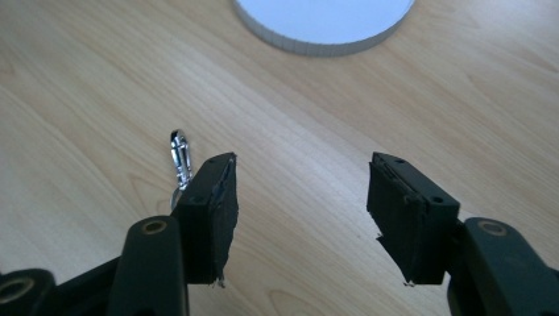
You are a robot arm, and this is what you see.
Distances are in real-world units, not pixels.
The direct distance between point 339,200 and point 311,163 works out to 0.03 meters.
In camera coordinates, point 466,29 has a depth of 0.25 meters.
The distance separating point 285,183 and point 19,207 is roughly 0.19 meters.
